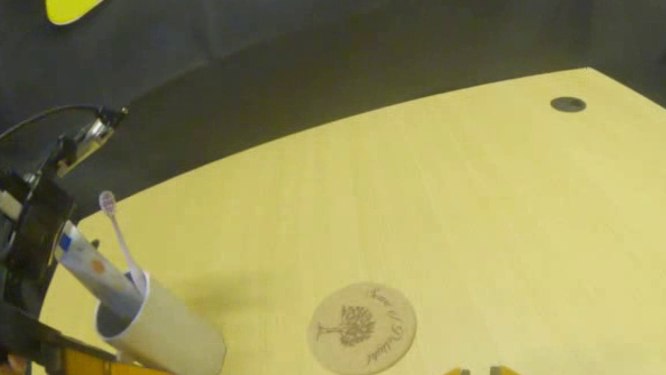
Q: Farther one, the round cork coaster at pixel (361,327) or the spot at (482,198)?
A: My answer is the spot at (482,198).
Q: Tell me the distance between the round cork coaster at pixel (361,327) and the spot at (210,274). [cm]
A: Roughly 21.1 cm.
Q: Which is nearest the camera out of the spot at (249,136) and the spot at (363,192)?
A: The spot at (363,192), it seems.
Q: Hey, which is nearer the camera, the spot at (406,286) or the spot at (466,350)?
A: The spot at (466,350) is nearer the lens.
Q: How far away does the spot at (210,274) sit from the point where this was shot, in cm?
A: The spot at (210,274) sits about 41.0 cm away.
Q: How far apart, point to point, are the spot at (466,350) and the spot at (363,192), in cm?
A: Somewhere around 24.4 cm.
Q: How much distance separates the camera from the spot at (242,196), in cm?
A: It's about 52.5 cm away.
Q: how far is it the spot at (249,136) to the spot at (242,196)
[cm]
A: 16.5 cm or so.
